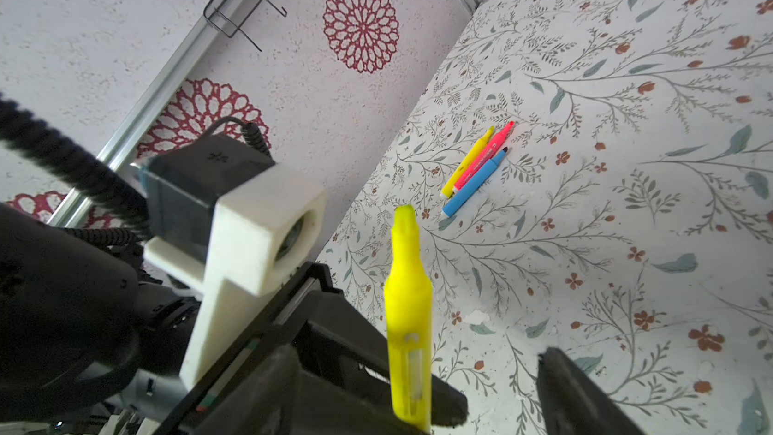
> If the hand keeps moving straight where it points, how far until the fingertips are level with the blue pen located at x=491, y=164 in centimeters?
32.2 cm
> quick check: the blue pen located at x=491, y=164 left or right of the tool tip
Right
